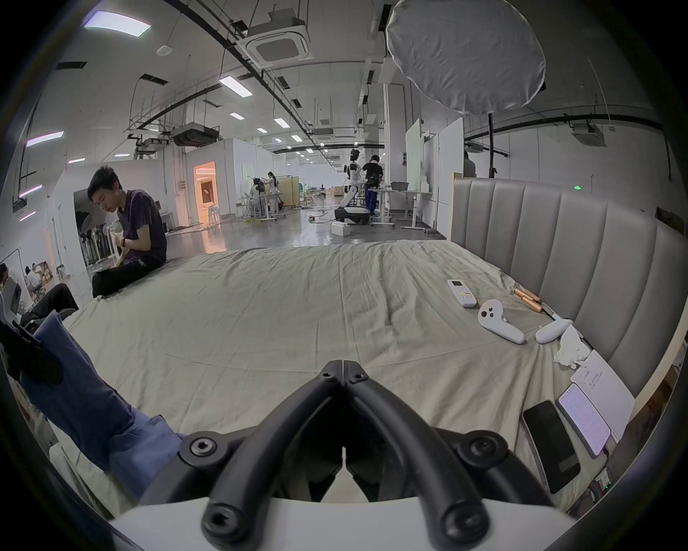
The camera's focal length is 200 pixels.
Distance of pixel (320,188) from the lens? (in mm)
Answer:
Somewhere near 6605 mm.
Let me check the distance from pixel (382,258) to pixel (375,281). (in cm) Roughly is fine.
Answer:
21 cm or so.
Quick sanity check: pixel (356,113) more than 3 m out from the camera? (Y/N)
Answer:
Y
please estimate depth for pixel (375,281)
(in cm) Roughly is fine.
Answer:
Looks like 62 cm.
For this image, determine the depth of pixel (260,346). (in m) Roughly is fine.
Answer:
Approximately 0.37 m.
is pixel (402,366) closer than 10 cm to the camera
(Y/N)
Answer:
N
